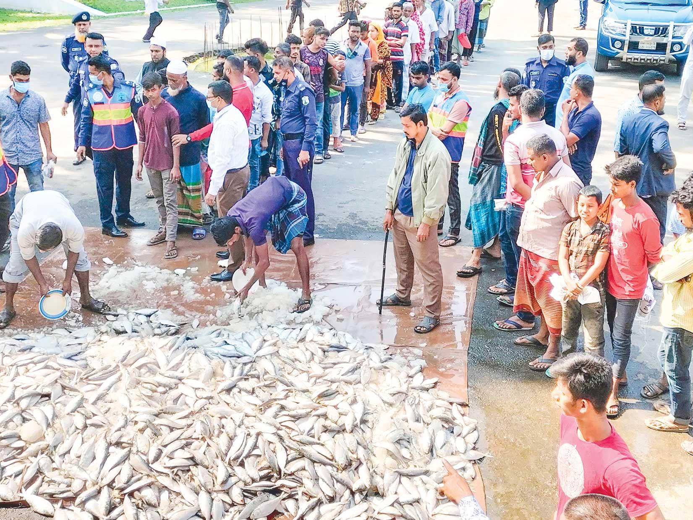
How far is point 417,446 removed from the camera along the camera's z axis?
16.2 feet

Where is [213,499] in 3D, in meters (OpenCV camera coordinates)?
(-0.86, 1.54, 4.56)

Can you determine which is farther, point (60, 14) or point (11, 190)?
point (60, 14)

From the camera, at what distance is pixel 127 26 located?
21538mm

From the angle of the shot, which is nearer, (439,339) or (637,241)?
(637,241)

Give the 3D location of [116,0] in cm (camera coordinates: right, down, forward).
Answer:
(-866, -975, 2679)

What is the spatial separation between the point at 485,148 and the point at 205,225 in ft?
12.0

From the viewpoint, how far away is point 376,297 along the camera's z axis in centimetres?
731

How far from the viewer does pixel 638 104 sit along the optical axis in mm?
7182

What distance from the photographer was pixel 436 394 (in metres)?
5.66

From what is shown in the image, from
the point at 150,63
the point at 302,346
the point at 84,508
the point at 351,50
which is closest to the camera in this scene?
the point at 84,508

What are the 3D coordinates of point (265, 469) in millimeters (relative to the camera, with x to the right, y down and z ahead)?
(-541, 1400, 4733)

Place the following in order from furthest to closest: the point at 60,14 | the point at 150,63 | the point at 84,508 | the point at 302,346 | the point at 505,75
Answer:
the point at 60,14
the point at 150,63
the point at 505,75
the point at 302,346
the point at 84,508

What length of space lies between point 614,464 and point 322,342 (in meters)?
3.46

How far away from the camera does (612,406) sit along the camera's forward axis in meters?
5.49

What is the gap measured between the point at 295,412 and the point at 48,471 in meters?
1.70

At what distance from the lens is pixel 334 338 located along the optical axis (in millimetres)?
6283

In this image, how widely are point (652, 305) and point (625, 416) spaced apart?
91 centimetres

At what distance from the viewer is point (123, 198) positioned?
29.6 ft

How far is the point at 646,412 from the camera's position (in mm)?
5540

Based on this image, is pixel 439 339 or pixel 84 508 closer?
pixel 84 508

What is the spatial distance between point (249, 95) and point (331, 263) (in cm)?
234

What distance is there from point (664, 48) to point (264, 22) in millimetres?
12526
